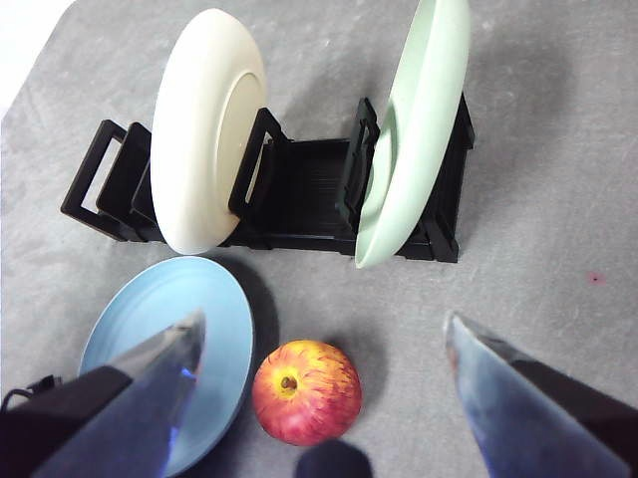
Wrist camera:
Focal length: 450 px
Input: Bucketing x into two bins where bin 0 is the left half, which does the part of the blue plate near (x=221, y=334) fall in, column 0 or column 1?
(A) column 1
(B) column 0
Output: B
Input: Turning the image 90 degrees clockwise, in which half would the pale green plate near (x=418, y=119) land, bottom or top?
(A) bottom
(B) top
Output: A
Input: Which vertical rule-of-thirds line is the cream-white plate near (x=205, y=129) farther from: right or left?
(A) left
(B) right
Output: B
